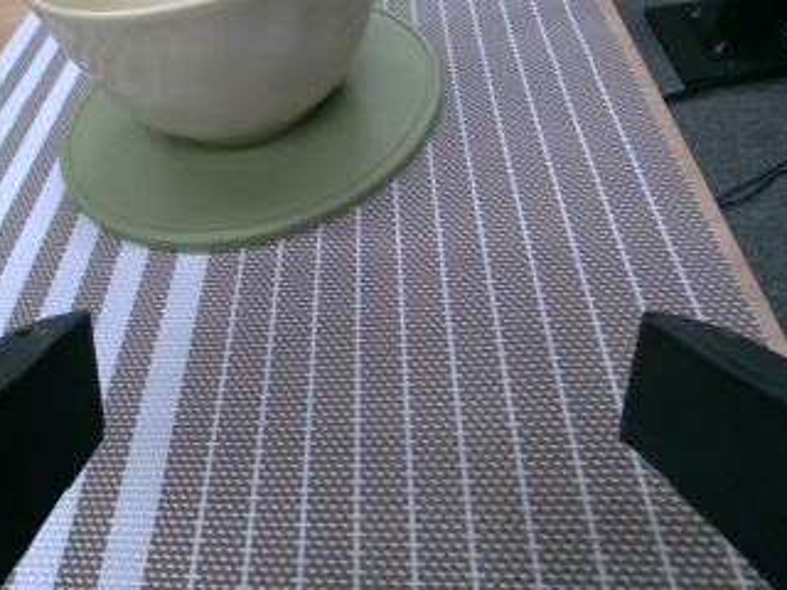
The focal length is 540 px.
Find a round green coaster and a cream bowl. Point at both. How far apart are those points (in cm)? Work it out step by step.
Round green coaster: pixel (185, 195), depth: about 19.3 cm
Cream bowl: pixel (217, 67), depth: about 15.3 cm
Gap across the image: about 3.5 cm
Depth gap = 19.3 - 15.3 = 4.0 cm
Distance = sqrt(gap across the image^2 + depth gap^2) = sqrt(3.5^2 + 4.0^2) = 5.3 cm
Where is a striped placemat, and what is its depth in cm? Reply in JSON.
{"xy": [365, 372], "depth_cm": 14.7}
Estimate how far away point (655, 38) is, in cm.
125.3
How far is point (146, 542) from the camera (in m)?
0.131
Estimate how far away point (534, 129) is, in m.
0.189
